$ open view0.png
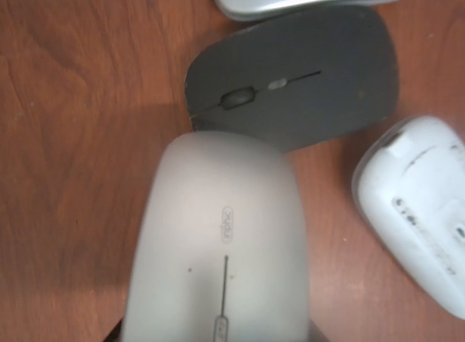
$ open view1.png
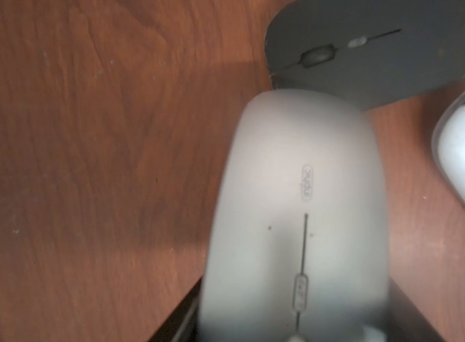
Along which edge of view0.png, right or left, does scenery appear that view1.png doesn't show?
Right
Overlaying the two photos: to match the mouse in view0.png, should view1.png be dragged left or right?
Left
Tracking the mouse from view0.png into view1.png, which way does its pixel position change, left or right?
Right
